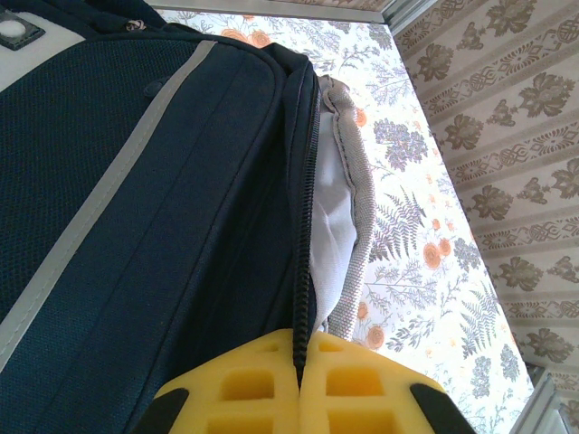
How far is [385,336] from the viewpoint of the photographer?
450 millimetres

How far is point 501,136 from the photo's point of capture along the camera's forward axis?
0.601 m

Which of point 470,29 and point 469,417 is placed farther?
point 470,29

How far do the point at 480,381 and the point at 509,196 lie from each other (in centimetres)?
31.5

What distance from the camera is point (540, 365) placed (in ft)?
2.168

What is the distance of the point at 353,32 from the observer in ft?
1.855

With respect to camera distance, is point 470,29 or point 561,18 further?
point 470,29

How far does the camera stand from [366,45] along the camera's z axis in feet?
1.894

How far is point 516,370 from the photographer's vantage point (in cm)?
59.9

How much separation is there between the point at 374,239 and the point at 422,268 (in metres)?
0.100

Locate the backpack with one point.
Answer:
(163, 226)

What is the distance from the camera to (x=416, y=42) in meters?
0.668

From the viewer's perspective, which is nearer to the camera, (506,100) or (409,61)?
(506,100)

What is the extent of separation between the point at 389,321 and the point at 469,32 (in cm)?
50.2

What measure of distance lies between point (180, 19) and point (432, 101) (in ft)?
1.600

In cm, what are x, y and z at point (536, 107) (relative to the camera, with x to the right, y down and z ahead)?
(38.4, -17.4, 55.0)

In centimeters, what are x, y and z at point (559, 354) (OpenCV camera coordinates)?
(48.2, 24.8, 63.0)

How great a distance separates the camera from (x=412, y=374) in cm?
6.7
